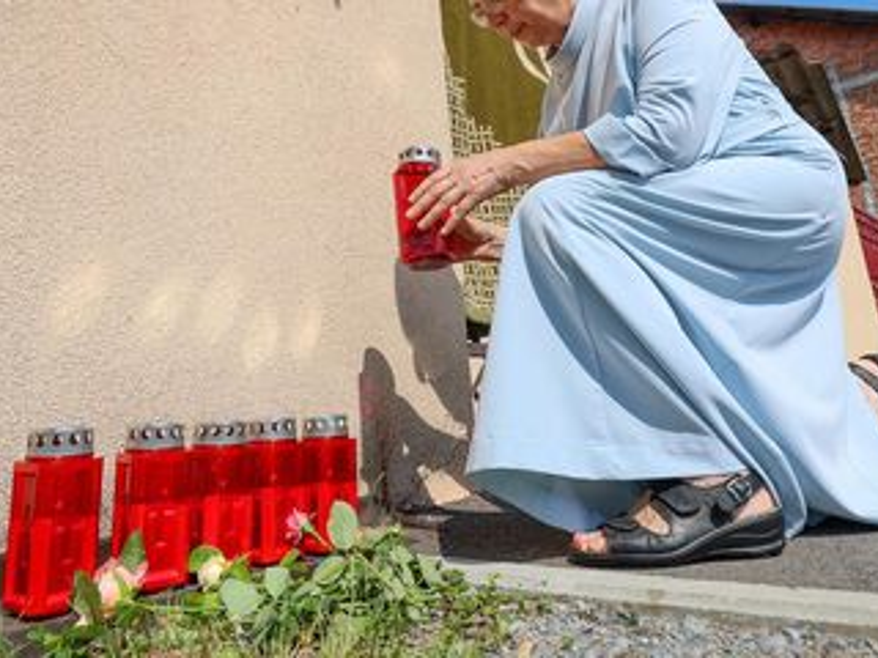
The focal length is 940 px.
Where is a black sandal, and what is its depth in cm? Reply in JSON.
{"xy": [692, 530], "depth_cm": 121.4}
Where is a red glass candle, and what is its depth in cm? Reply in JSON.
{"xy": [50, 522], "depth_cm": 104.5}
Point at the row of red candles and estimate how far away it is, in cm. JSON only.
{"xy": [171, 500], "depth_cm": 118.4}
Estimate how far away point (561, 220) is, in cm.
135.4
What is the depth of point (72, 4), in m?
1.41
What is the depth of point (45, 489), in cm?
103.6
